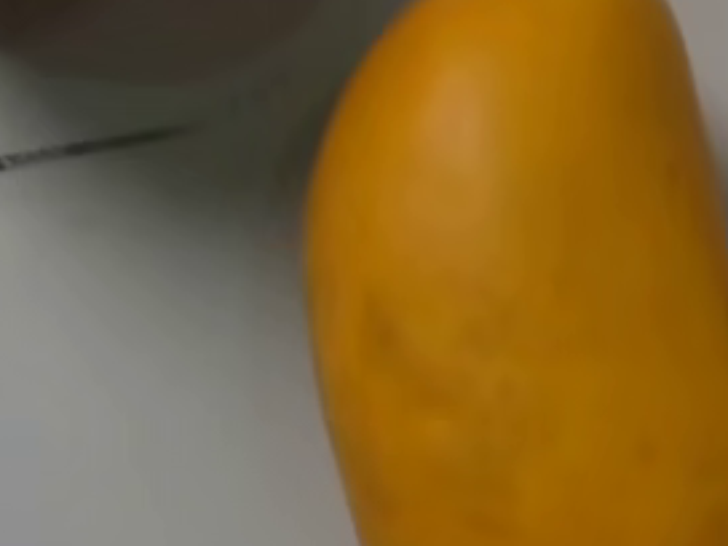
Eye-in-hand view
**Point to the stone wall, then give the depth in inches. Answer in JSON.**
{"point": null, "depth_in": null}

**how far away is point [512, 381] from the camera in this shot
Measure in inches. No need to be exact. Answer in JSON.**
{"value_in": 8}

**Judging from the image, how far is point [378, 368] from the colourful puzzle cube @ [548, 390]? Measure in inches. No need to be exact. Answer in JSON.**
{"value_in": null}

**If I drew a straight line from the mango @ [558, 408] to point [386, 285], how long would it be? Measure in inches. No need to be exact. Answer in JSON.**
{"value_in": 1}

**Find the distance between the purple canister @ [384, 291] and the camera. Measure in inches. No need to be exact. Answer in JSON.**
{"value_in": null}

